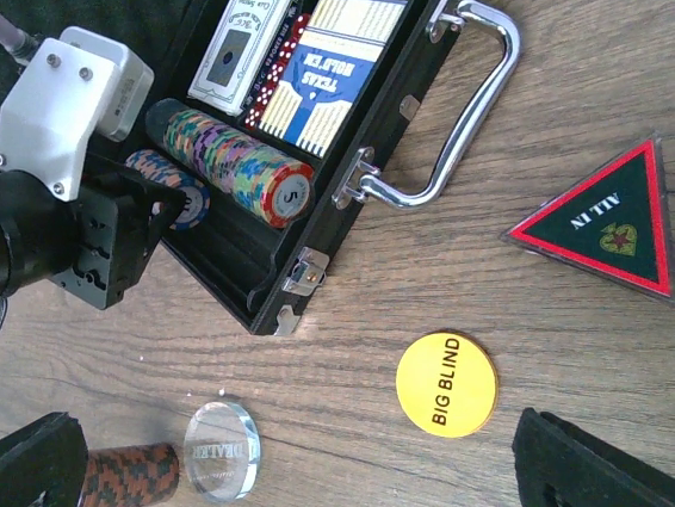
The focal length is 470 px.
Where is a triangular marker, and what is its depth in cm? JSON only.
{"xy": [607, 228], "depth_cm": 17.9}
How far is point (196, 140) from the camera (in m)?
0.303
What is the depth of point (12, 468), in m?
0.075
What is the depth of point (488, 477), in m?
0.199
